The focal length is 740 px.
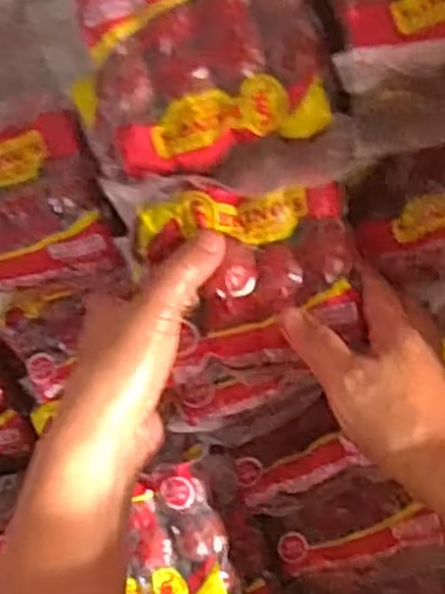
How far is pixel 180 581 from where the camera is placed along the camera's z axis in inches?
18.02

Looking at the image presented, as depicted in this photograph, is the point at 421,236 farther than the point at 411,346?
Yes

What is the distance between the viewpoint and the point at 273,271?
1.348 feet

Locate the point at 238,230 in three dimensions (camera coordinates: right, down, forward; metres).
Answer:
(0.009, -0.034, 0.411)

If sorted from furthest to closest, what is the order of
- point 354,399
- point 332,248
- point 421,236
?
point 421,236 → point 332,248 → point 354,399

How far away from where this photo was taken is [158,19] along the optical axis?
41.7 centimetres

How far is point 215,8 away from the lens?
1.353ft

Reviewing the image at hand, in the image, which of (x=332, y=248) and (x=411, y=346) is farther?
(x=332, y=248)

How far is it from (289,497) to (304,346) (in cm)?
15.9

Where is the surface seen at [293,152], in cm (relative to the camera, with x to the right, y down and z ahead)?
(4.0, -7.7, 42.6)

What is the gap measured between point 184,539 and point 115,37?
0.29 metres

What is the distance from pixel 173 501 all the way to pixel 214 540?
0.04 m

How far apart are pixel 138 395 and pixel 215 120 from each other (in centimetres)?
15.5

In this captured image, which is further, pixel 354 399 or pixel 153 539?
pixel 153 539

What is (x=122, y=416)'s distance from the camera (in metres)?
0.36

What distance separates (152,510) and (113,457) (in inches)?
5.43

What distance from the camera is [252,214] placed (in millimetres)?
412

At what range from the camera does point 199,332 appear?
0.41m

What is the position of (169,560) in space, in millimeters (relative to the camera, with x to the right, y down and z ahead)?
(-35, 170, 463)

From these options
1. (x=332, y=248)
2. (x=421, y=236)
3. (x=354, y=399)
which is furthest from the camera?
(x=421, y=236)

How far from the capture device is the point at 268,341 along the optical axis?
1.336 ft

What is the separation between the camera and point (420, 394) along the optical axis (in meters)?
0.34

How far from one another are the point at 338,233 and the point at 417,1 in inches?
4.58
